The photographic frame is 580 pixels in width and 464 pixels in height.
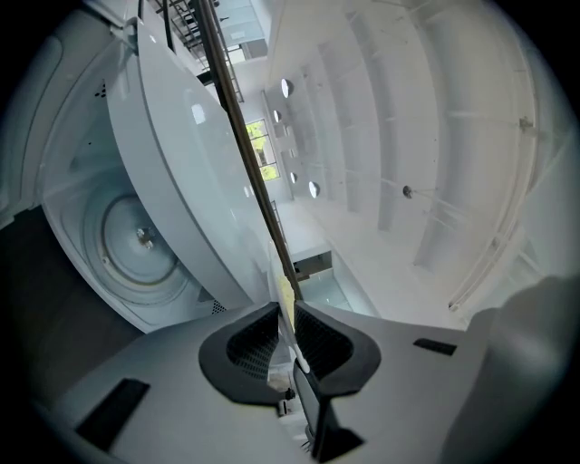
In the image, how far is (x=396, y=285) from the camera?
98.55 inches

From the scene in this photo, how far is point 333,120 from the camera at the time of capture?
3.288 m

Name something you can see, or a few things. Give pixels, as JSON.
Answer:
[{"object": "turntable", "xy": [136, 240]}]

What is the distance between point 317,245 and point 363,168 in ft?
8.770

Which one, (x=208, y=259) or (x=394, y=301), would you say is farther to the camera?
(x=394, y=301)

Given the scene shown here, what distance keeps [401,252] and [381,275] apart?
833 millimetres

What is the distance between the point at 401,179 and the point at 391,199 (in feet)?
1.788

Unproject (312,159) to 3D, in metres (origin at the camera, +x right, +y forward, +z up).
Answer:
(0.906, 5.115, 3.048)

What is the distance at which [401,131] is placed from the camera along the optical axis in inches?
73.76

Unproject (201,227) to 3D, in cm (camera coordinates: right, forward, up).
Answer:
(-6.0, 8.4, 0.5)

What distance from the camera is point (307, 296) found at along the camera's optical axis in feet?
14.763

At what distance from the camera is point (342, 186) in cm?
434.0

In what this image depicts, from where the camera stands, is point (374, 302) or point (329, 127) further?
point (329, 127)

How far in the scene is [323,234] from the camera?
4.658 meters

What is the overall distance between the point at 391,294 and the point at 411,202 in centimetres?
196.5

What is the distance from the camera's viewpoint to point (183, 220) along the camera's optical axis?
0.078 metres

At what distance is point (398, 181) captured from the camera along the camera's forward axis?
2458mm

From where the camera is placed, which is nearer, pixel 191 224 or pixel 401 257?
pixel 191 224
